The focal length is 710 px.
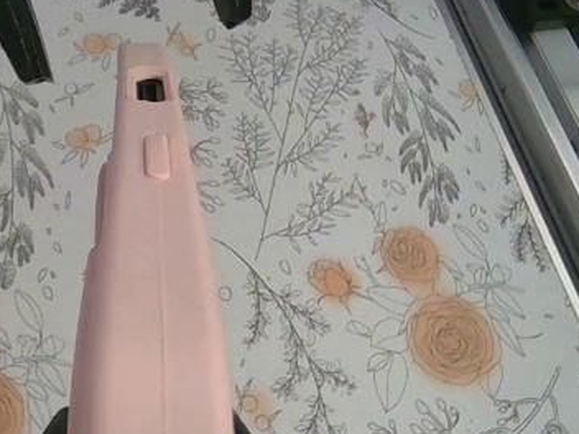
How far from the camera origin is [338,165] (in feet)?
1.172

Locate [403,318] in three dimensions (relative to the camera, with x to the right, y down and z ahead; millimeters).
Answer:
(47, 44, 332)

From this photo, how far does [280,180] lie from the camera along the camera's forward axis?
1.137 feet

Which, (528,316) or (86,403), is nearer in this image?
(86,403)

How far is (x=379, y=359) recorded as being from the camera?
1.054 ft

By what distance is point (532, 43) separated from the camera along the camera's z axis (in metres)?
0.414

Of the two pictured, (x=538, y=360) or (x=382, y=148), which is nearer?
(x=538, y=360)

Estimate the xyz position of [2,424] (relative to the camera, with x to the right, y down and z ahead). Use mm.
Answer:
(-114, 84, 271)

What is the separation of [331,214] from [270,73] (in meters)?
0.082

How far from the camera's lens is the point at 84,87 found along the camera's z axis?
0.342m

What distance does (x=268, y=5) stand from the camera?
39.0 centimetres

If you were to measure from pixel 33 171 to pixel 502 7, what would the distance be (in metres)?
0.270

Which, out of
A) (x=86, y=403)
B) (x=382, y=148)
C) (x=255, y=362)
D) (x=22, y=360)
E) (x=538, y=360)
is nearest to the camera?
(x=86, y=403)

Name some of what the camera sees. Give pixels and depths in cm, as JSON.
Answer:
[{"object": "pink phone case", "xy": [150, 323], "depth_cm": 7.0}]

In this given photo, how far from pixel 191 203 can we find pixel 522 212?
1.003 feet

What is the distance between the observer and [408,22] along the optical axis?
405mm

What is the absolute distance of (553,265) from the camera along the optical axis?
14.19 inches

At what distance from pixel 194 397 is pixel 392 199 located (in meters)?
0.296
